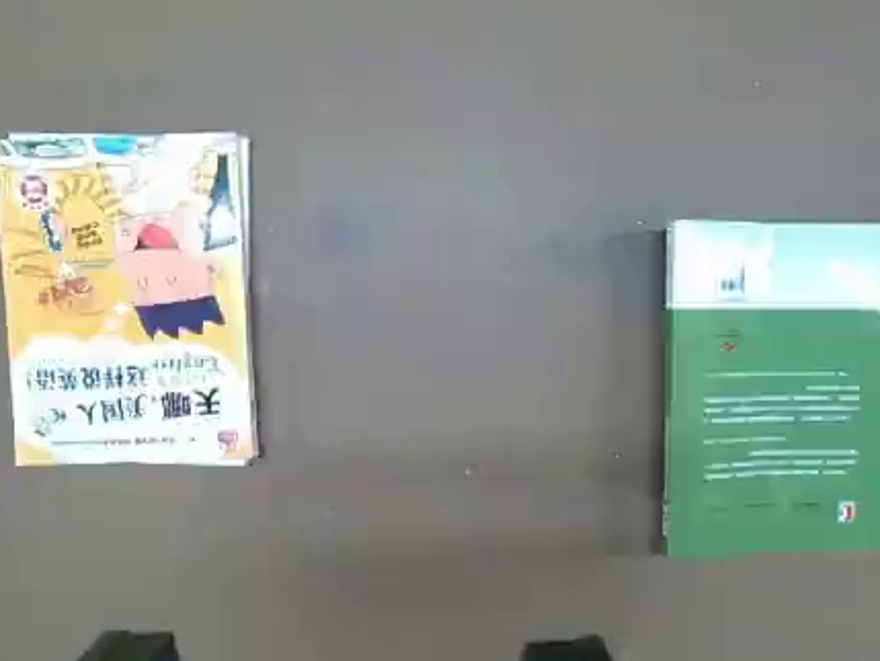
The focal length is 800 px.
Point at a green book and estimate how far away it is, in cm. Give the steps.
Pixel: (780, 308)
Opposite edges: (780, 550), (783, 225)
Apparent span = sqrt((783 - 780)**2 + (550 - 225)**2) = 325 px
Real span ~ 23.6 cm
Depth = focal length * real span / apparent span = 800 * 23.6 / 325 = 58.1 cm
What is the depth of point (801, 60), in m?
0.56
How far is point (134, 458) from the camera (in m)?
0.58
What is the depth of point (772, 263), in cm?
56.3
